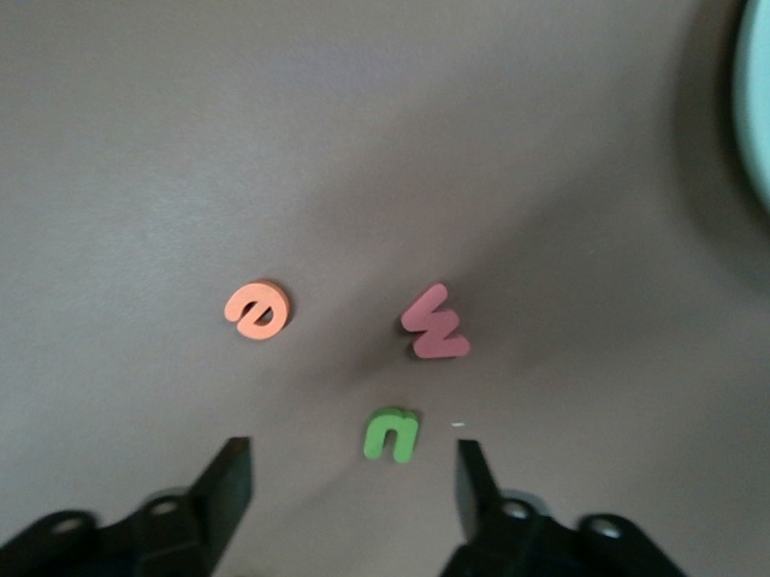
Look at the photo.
Query: How far would the fingers have to move in a straight line to touch the blue plate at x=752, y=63, in cm? Return JSON.
Result: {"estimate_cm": 21.8}
